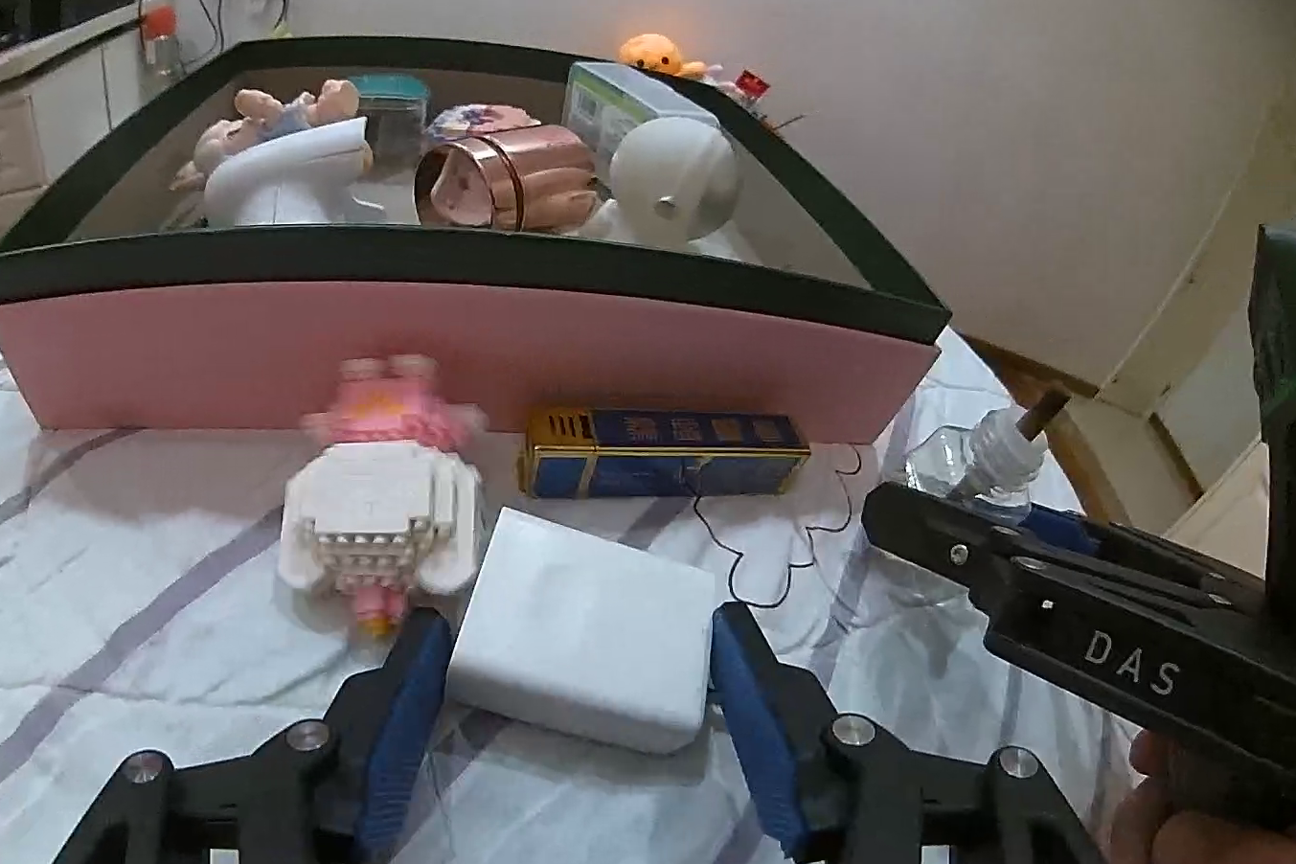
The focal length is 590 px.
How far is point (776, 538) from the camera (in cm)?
15.8
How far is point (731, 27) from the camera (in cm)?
104.6
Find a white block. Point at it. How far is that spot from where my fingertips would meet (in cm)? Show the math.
Where the fingertips would meet: pixel (572, 621), depth ~ 13.1 cm
White block: pixel (584, 634), depth ~ 10.8 cm
Ahead = object depth - fingertip depth = 10.8 - 13.1 = -2.3 cm
Right of the fingertips ~ 0.2 cm
Down from the fingertips ~ -0.4 cm
Distance = sqrt(ahead**2 + right**2 + down**2) = sqrt((-2.3)**2 + 0.2**2 + (-0.4)**2) = 2.3 cm
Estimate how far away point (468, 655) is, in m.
0.101
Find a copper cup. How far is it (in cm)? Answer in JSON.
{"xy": [526, 176], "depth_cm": 16.9}
